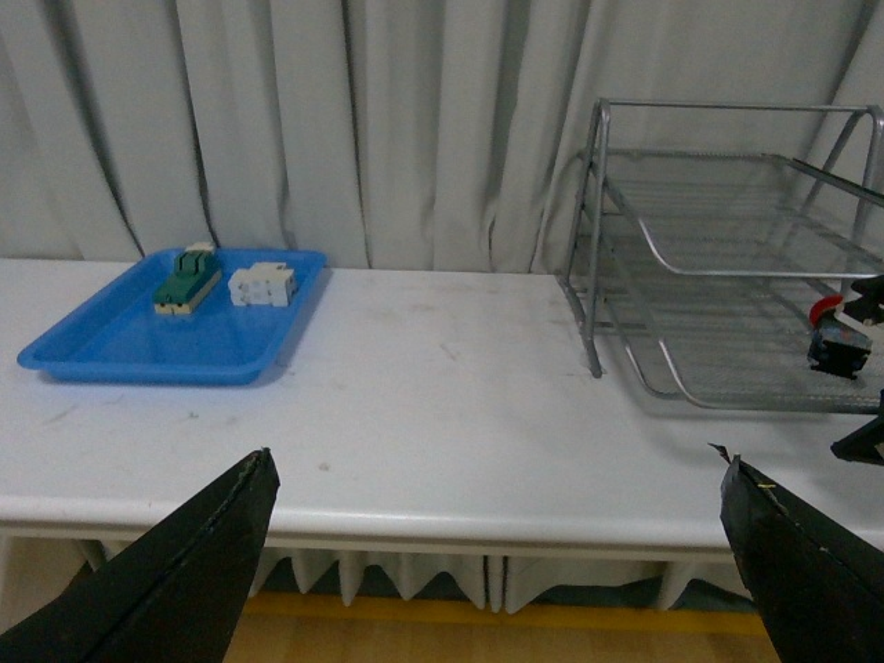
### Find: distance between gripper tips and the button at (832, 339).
422 mm.

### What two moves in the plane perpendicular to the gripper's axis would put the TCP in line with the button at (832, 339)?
286 mm to the right, 136 mm down.

